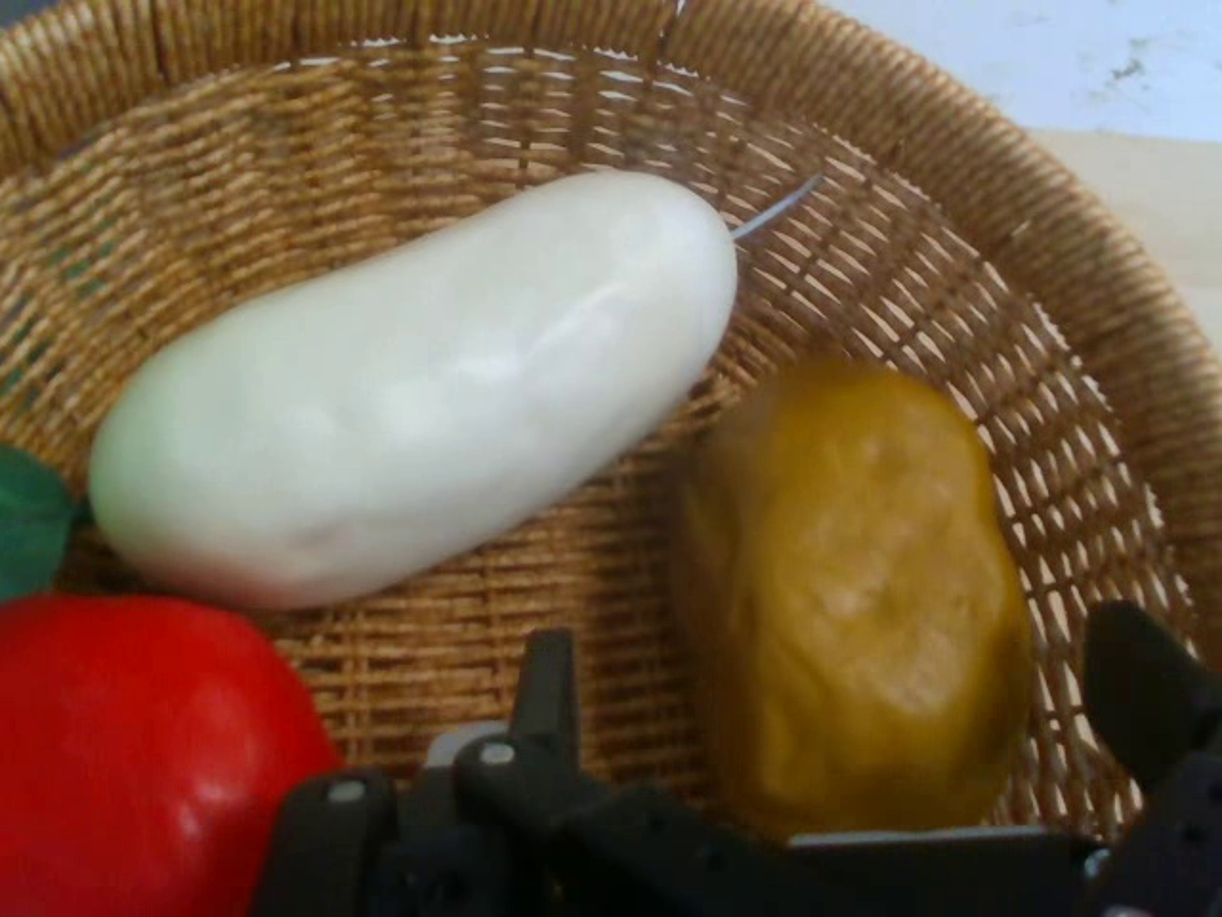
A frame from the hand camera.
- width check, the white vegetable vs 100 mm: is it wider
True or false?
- false
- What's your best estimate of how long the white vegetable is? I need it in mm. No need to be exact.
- It's 125 mm long.
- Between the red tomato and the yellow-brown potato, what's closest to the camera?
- The red tomato.
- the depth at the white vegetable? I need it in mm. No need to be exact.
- It's roughly 193 mm from the lens.
